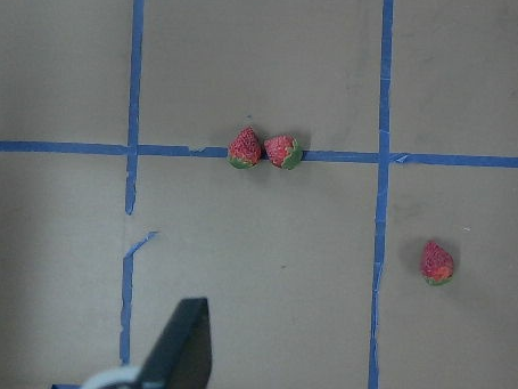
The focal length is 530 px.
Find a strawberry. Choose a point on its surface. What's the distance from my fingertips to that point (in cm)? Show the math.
Where the fingertips would meet: at (367, 307), depth: about 16.0 cm
Strawberry: at (243, 152), depth: about 48.3 cm
Forward = object depth - fingertip depth = 48.3 - 16.0 = 32.3 cm
Right of the fingertips: about -8.9 cm
Down from the fingertips: about -2.6 cm
Distance = sqrt(forward^2 + right^2 + down^2) = sqrt(32.3^2 + (-8.9)^2 + (-2.6)^2) = 33.6 cm
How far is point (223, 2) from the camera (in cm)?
51.0
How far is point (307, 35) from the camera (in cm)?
51.0
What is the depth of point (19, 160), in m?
0.512
